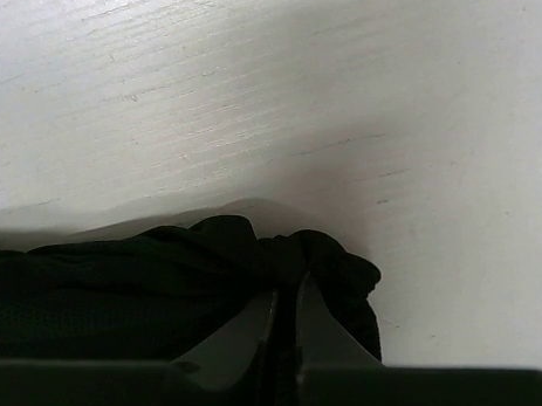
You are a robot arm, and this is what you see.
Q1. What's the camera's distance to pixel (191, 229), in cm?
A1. 15.2cm or so.

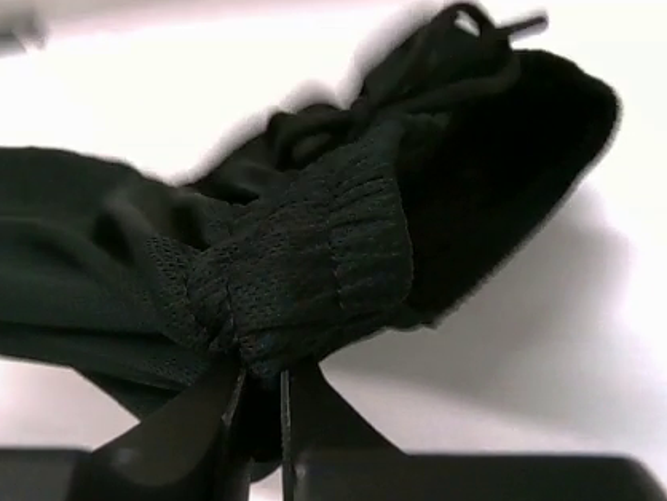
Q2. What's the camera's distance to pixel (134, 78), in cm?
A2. 69.0cm or so.

